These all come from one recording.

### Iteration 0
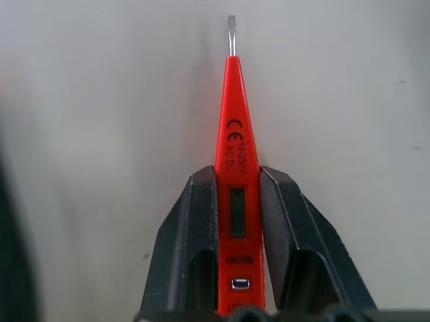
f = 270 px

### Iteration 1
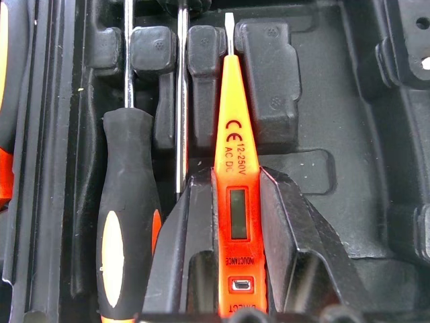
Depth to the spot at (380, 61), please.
Around 10.1 centimeters
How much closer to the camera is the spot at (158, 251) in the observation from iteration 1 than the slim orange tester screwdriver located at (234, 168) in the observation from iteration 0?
2.8 centimeters
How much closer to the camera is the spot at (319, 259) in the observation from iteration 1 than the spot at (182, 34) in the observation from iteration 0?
4.6 centimeters
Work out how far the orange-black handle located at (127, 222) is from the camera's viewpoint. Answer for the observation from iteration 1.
Around 9.3 centimeters
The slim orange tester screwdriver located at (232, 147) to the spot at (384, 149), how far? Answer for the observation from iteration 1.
Around 6.4 centimeters
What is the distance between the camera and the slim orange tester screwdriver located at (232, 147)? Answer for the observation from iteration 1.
Around 9.5 centimeters
